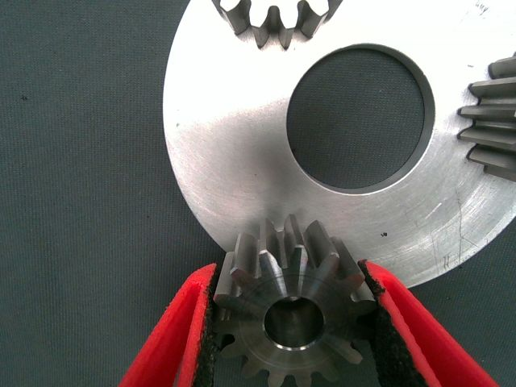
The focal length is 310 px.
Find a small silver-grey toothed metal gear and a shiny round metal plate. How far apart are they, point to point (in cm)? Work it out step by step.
Small silver-grey toothed metal gear: at (293, 293), depth ≈ 7.7 cm
Shiny round metal plate: at (420, 222), depth ≈ 11.0 cm
Gap across the image ≈ 5.1 cm
Depth gap = 11.0 - 7.7 = 3.3 cm
Distance = √(gap across the image² + depth gap²) = √(5.1² + 3.3²) = 6.1 cm
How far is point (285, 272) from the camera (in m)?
0.076
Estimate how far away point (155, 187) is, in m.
0.116
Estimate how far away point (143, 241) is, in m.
0.122
